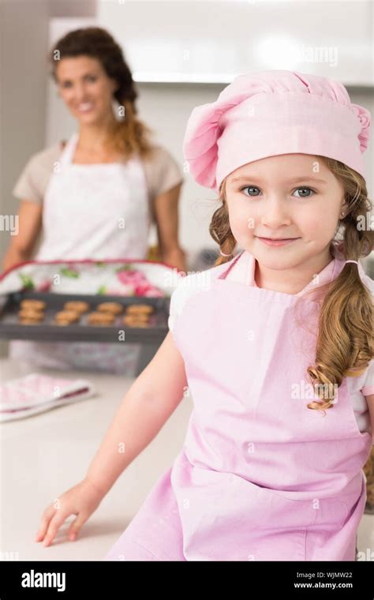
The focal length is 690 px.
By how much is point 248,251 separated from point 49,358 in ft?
3.12

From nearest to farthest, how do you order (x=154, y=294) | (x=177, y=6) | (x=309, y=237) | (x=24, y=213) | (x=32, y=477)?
1. (x=309, y=237)
2. (x=32, y=477)
3. (x=154, y=294)
4. (x=24, y=213)
5. (x=177, y=6)

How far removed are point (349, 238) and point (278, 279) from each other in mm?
92

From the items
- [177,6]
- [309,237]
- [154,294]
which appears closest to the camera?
[309,237]

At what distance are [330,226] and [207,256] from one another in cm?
184

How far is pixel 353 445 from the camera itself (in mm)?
728

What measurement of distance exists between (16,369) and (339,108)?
99 centimetres

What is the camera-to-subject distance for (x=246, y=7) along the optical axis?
2.35 m

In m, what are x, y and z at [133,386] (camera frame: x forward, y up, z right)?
(0.84, -0.10, -0.06)

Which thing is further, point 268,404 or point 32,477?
point 32,477

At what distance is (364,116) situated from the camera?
2.38ft

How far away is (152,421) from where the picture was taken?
32.9 inches

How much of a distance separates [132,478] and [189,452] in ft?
0.83

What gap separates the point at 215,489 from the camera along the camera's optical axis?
0.72 metres

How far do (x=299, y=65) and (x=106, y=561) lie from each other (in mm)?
2048

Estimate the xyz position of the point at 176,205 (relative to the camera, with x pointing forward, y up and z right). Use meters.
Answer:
(1.78, 0.24, -0.03)

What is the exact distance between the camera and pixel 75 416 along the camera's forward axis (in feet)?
4.02

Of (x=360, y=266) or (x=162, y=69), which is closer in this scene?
(x=360, y=266)

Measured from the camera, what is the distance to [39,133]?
105 inches

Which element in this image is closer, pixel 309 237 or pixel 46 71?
pixel 309 237

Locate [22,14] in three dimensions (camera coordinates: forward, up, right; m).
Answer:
(2.45, 1.01, -0.58)

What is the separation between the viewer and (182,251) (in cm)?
186

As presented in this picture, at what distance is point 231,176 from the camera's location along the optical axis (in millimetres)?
703
